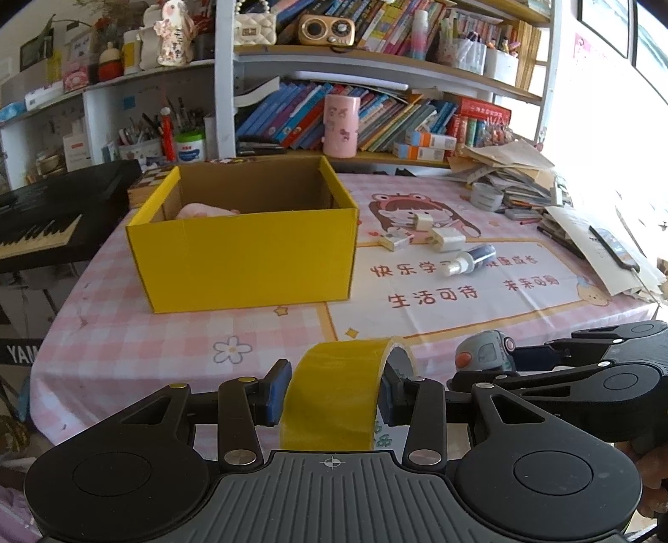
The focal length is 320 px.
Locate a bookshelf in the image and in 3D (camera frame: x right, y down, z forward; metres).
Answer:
(375, 124), at (0.113, -0.404, 0.796)

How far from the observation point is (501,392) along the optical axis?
0.082 metres

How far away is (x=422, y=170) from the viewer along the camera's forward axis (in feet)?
3.155

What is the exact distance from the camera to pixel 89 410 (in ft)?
0.846

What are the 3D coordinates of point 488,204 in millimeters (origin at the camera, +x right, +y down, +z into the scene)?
(356, -157, 655)

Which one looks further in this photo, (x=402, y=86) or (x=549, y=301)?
(x=402, y=86)

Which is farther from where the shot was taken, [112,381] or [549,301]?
[549,301]

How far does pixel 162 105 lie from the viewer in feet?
2.579

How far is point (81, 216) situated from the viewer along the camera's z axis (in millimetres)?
485

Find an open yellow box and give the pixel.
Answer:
[248,247]

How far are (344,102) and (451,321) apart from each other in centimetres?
57.9

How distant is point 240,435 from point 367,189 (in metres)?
0.669

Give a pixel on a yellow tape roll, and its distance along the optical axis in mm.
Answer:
(333,395), 112 mm

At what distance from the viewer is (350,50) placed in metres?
0.608

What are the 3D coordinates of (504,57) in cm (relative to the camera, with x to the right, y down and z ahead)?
(46.6, -60.1, 62.7)

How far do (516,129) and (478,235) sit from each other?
2.102ft

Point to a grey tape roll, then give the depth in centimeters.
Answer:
(486,196), 65.1 centimeters

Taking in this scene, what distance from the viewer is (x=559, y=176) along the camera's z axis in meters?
0.663

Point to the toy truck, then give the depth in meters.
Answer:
(485, 354), 0.195 meters

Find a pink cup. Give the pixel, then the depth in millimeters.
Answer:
(341, 126), 709 millimeters

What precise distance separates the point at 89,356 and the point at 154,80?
35.70 inches

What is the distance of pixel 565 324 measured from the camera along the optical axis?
0.356 meters
